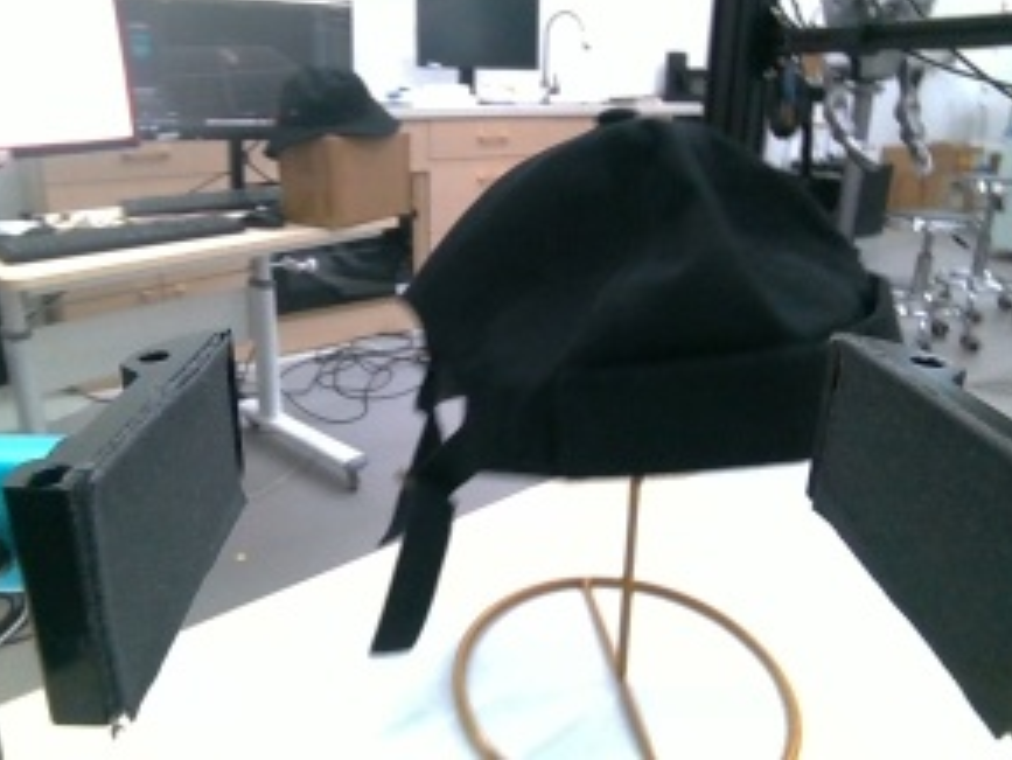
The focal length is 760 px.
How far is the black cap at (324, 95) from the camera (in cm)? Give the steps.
Real size ≈ 12.6 cm
Endpoints: (320, 69), (331, 131)
Size in pixels = √((331 − 320)² + (131 − 69)²) = 63 px
Distance from the camera = focal length × real size / size in pixels = 760 × 12.6 / 63 = 152.0 cm
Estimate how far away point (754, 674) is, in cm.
36.1
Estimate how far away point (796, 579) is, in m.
0.433
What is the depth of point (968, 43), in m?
1.010
